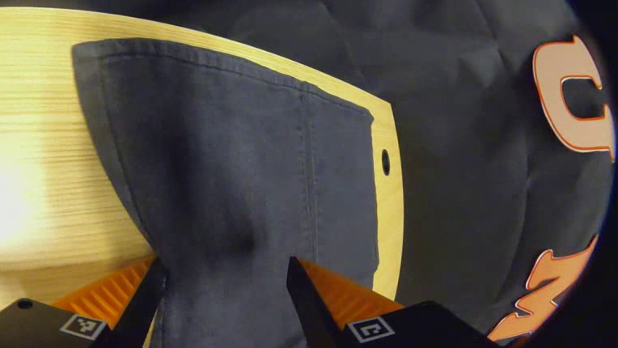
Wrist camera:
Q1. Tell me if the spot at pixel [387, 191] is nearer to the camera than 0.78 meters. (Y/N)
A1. Y

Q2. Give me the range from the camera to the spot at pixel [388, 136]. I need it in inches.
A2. approx. 24.5 inches

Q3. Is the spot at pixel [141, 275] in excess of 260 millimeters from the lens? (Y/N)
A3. N

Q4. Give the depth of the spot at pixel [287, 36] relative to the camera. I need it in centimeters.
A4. approx. 65.9 centimeters

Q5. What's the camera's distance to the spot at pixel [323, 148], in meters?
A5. approx. 0.335 meters

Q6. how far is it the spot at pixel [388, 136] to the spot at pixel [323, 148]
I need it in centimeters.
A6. approx. 34.7 centimeters

